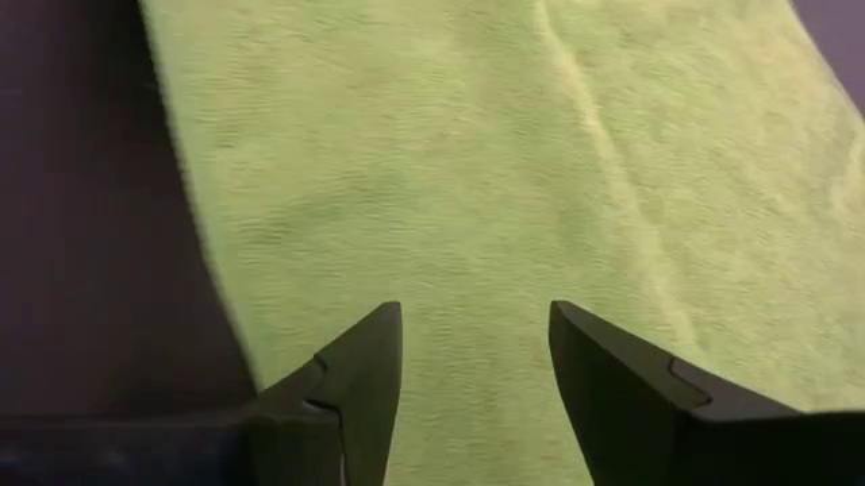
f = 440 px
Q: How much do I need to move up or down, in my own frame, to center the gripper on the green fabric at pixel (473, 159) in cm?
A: 3 cm up
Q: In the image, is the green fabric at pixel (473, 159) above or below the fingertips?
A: above
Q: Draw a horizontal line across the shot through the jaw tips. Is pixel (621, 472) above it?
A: no
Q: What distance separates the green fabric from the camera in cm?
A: ~15 cm
